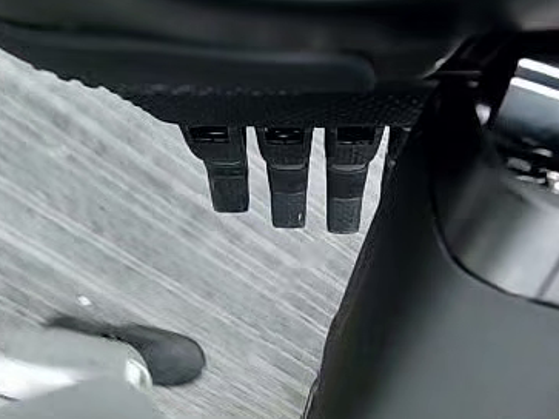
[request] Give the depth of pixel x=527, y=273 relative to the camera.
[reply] 2.3 inches
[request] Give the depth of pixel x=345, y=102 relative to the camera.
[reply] 3.2 inches
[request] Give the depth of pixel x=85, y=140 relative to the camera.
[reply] 22.7 inches
